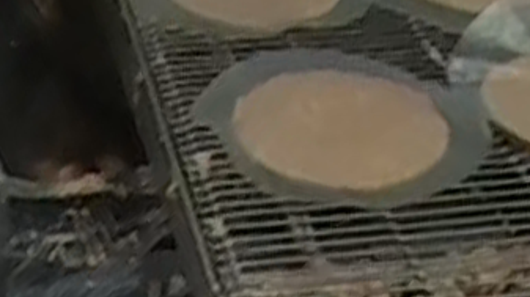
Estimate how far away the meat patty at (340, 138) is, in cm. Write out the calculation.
Endpoints: (232, 111), (447, 151)
Physical size ≈ 9.1 cm
Apparent size = √((447 - 232)² + (151 - 111)²) = 219 px
Focal length ≈ 1100 px
Distance from the camera = focal length × physical size / apparent size = 1100 × 9.1 / 219 = 45.7 cm
